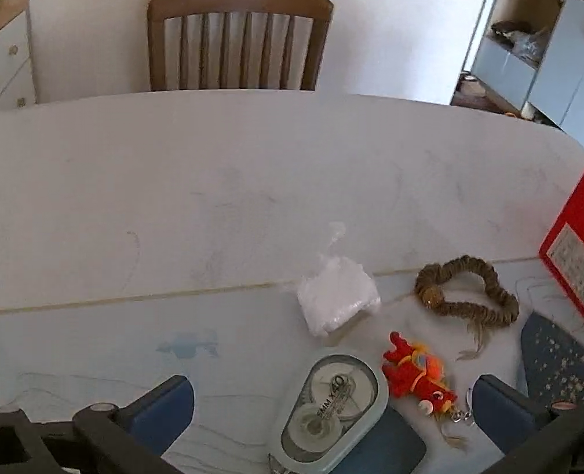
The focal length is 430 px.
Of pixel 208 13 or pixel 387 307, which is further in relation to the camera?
pixel 208 13

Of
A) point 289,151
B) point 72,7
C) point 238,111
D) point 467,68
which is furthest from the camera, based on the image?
point 467,68

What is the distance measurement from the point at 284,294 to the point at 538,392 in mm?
186

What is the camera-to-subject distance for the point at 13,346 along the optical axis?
227 mm

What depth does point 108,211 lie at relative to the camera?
0.325 metres

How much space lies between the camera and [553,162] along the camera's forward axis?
50.4cm

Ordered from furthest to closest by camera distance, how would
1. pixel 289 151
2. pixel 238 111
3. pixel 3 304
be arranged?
pixel 238 111, pixel 289 151, pixel 3 304

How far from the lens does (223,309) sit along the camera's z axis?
0.269m

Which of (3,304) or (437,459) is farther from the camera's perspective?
(3,304)

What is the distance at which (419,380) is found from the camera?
23.1 cm

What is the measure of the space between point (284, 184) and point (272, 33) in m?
0.833

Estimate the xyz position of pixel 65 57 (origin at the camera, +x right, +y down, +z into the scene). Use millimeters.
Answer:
(-613, -489, 975)

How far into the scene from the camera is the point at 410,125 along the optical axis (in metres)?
0.495

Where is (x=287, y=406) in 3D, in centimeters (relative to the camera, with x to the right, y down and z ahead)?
(-0.3, 8.5, 20.6)

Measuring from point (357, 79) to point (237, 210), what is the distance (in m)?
1.058

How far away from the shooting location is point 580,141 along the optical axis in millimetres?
2032

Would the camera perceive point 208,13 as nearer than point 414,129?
No

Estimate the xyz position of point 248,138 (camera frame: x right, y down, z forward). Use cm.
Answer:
(-4.4, -9.8, 42.3)

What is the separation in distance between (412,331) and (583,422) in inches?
7.84

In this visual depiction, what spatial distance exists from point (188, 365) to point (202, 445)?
50 millimetres

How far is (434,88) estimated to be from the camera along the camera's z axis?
1.338m

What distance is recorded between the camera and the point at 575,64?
196.4 centimetres

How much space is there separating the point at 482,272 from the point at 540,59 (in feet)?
8.686
